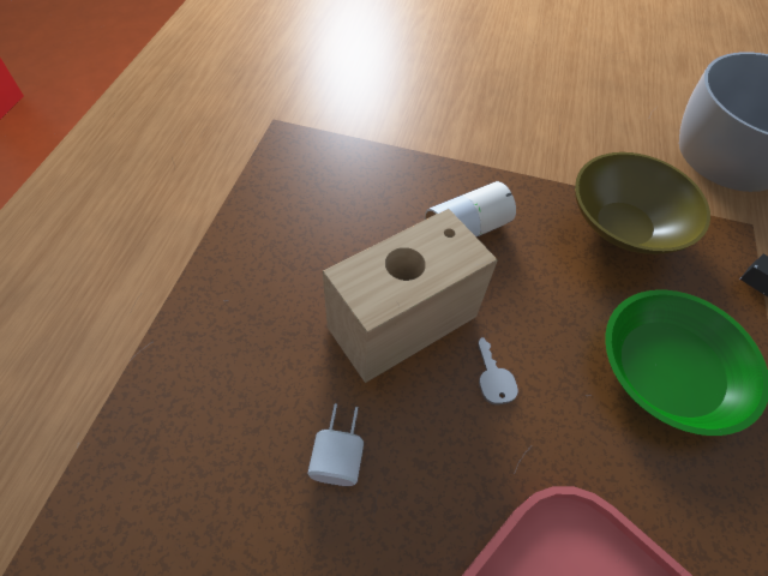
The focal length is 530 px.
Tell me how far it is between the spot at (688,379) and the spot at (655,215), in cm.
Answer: Approximately 14.0 cm
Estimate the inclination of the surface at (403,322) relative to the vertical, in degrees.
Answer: Approximately 0 deg
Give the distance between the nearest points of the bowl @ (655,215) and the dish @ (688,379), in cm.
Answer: Approximately 2.6 cm
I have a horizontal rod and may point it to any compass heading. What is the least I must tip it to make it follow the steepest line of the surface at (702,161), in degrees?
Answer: Approximately 73 deg
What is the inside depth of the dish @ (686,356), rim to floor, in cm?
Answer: Approximately 1.6 cm
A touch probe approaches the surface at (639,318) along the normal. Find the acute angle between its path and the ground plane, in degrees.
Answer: Approximately 43 deg
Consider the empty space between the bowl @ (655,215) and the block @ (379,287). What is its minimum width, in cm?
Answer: Approximately 10.3 cm
